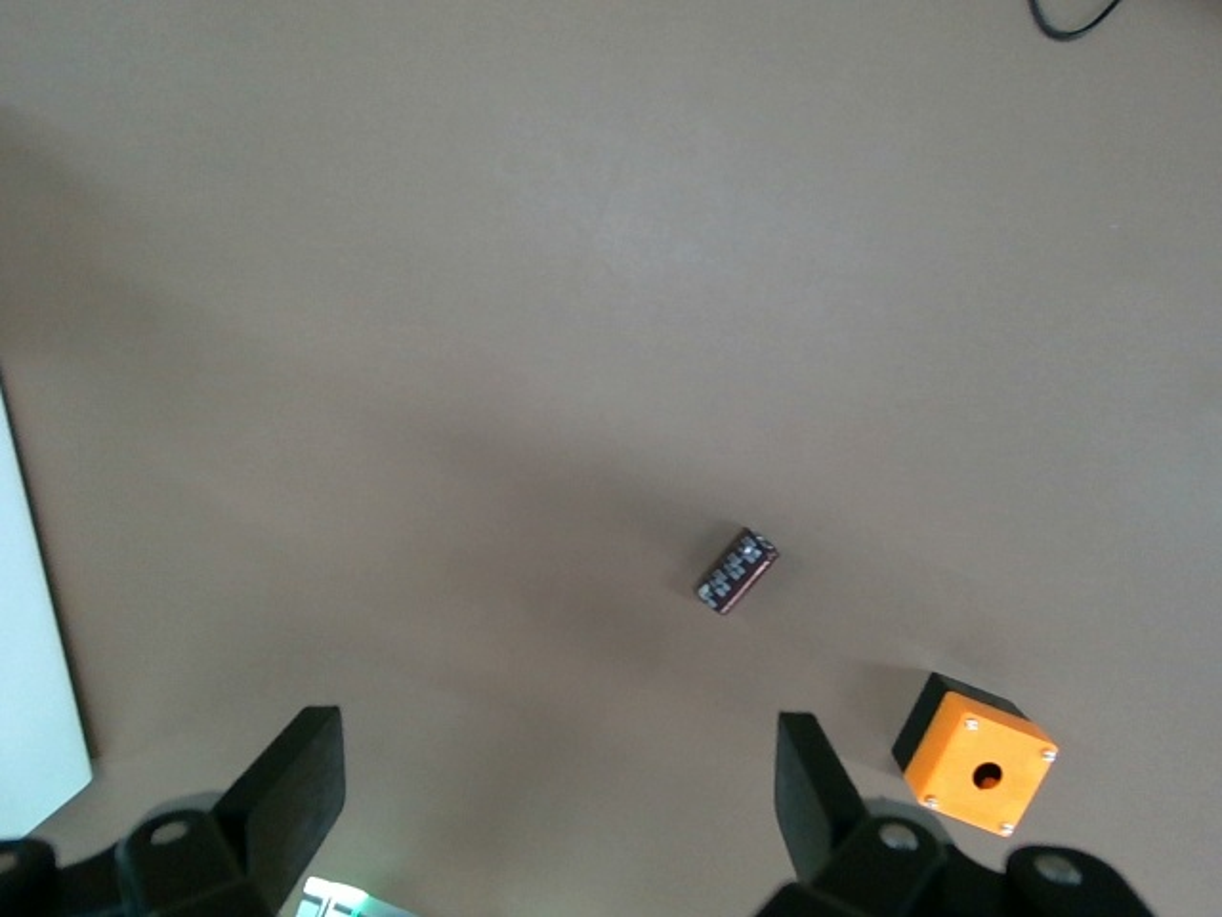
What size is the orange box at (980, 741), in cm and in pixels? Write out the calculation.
Actual size ≈ 9.1 cm
Opposite edges: (944, 814), (1000, 701)
Apparent size = √((1000 − 944)² + (814 − 701)²) = 126 px
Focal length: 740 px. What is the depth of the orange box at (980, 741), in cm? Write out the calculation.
Depth = focal length × actual size / apparent size = 740 × 9.1 / 126 = 53.4 cm
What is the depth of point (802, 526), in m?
0.556
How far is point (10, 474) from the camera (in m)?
0.561
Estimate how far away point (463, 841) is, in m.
0.616
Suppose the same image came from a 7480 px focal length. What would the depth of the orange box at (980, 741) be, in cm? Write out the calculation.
Depth = focal length × actual size / apparent size = 7480 × 9.1 / 126 = 540.2 cm
